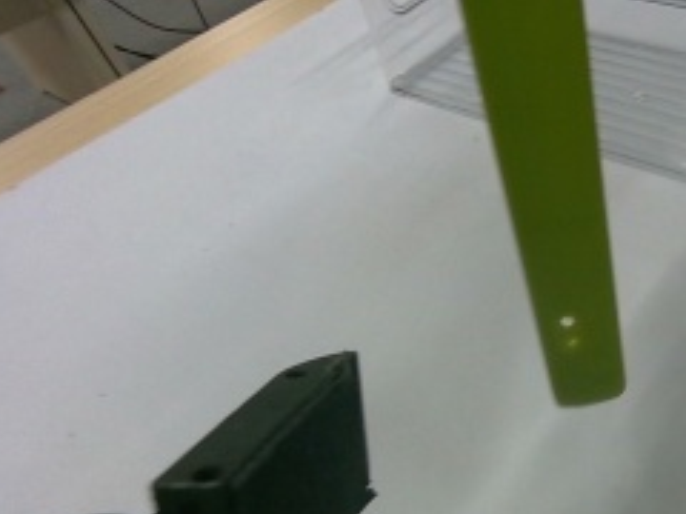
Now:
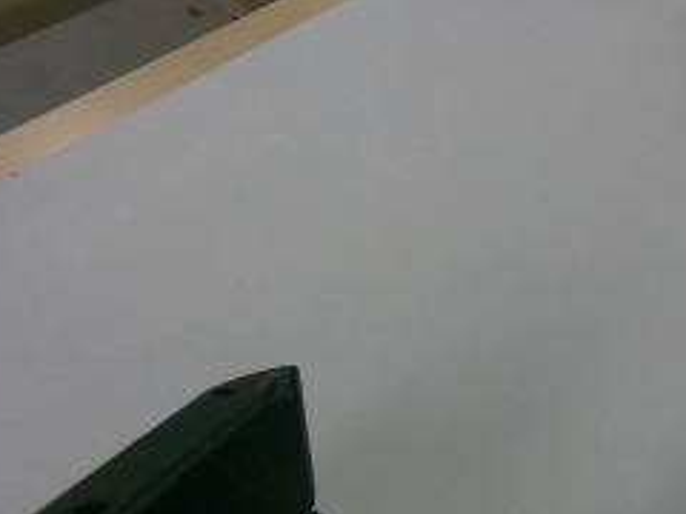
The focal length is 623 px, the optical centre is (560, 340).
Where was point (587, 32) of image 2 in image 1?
[293, 228]
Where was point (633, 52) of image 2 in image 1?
[341, 257]
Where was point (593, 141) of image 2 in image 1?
hidden
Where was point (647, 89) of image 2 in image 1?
[349, 316]
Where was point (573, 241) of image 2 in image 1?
out of view
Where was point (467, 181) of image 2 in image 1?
[98, 491]
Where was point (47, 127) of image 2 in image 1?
out of view
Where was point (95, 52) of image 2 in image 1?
out of view
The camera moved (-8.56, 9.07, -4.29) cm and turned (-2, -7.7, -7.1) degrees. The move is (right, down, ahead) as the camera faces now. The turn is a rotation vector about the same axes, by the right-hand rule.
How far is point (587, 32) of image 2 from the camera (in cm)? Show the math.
Same point in image 1: (293, 228)
Lens distortion: small
Corrected for the turn = (293, 228) rotated by (2, 7.7, 7.1) degrees = (402, 185)
Shift in x = 402 - 587 = -185 px
Pixels from centre = 402 - 560 = -158 px
Depth = (focal length * move right - pixels from centre * move ahead) / shift = (623 * (-8.56) - (-158) * (-4.29)) / (-185) = (-5332.88 - 677.82) / (-185) = -6010.7 / (-185) = 32.5 cm
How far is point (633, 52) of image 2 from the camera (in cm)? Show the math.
Same point in image 1: (341, 257)
Lens distortion: small
Corrected for the turn = (341, 257) rotated by (2, 7.7, 7.1) degrees = (443, 218)
Shift in x = 443 - 633 = -190 px
Pixels from centre = 443 - 560 = -117 px
Depth = (focal length * move right - pixels from centre * move ahead) / shift = (623 * (-8.56) - (-117) * (-4.29)) / (-190) = (-5332.88 - 501.93) / (-190) = -5834.81 / (-190) = 30.7 cm
